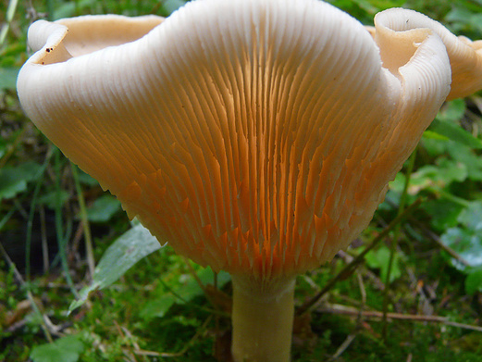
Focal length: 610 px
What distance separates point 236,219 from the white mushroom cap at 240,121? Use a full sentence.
Point 236,219 and the white mushroom cap at 240,121 are 2.5 cm apart.
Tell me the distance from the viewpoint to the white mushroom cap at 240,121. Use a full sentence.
The white mushroom cap at 240,121 is at a depth of 13.1 cm.
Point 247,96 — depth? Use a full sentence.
From the lens, point 247,96 is about 12.3 cm away.
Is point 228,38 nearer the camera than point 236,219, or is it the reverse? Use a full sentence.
Of point 228,38 and point 236,219, nearest the camera position is point 228,38.
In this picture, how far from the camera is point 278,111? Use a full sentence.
Seen from the camera, point 278,111 lies at a depth of 12.6 cm.
